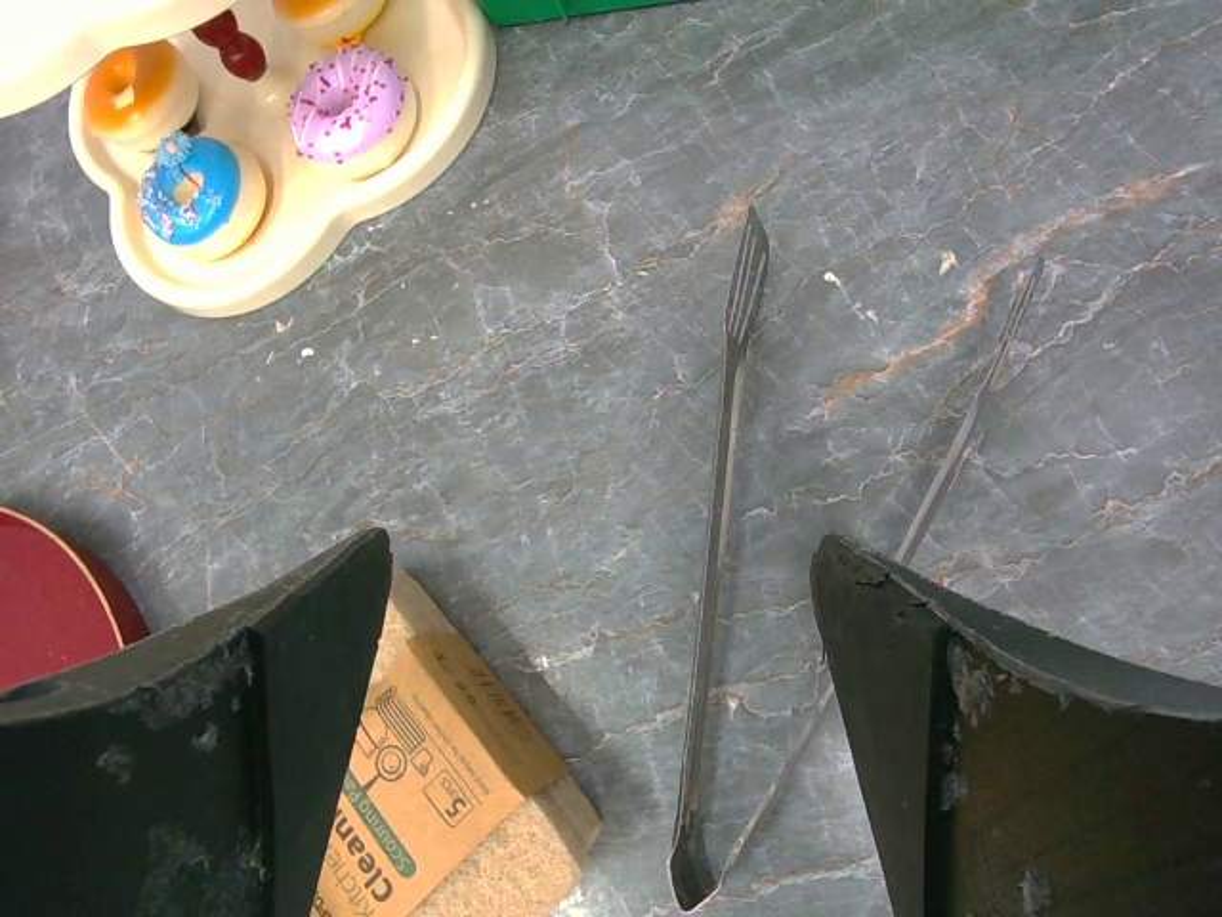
1. In the picture, is moving to the red plate at (65, 610) from the centre a move away from or towards the left edge?
towards
2. Where, right or left, would the purple donut at (346, 106) be in a top-bottom flipped copy of the picture?
left
